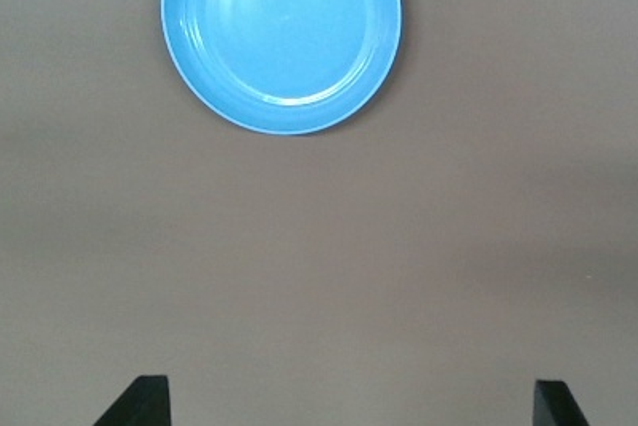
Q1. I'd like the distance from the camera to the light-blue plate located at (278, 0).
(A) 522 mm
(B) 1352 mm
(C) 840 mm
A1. (A) 522 mm

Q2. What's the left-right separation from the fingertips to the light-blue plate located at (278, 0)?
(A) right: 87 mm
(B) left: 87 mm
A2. (B) left: 87 mm

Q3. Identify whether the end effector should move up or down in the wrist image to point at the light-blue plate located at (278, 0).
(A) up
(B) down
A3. (A) up

